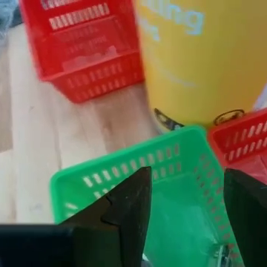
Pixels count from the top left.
Checking: how far is pixel x=201, y=32 from my camera right now? [centimetres] A rough figure will do.
11 centimeters
Checking: how far is pixel x=226, y=173 from my camera right now? [centimetres] A rough figure will do.
10 centimeters
Checking: how far is pixel x=148, y=161 from my camera right now? [centimetres] A rough figure will do.
19 centimeters
Checking: how far is pixel x=188, y=47 from my camera right now? [centimetres] A rough figure will do.
12 centimeters
Checking: how far is pixel x=22, y=82 from my camera right now? [centimetres] A rough figure will do.
30 centimeters
Checking: how far is pixel x=135, y=127 from my camera right now? [centimetres] A rough figure will do.
25 centimeters
Say the depth of pixel x=84, y=159. [centimetres] A rough figure will do.
24 centimeters
